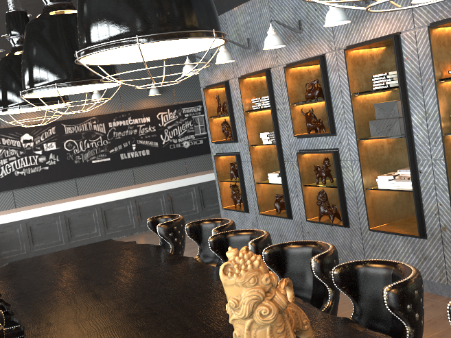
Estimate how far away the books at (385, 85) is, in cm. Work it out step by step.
Edge pixels: (372, 86), (398, 83)
Actual span ≈ 24.5 cm
Span in pixels = √((398 - 372)² + (86 - 83)²) = 26 px
Focal length ≈ 610 px
Depth = focal length × actual span / span in pixels = 610 × 24.5 / 26 = 574.8 cm
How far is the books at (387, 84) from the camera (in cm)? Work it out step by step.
Edge pixels: (372, 86), (398, 82)
Actual span ≈ 24.4 cm
Span in pixels = √((398 - 372)² + (86 - 82)²) = 26 px
Depth = focal length × actual span / span in pixels = 610 × 24.4 / 26 = 572.5 cm
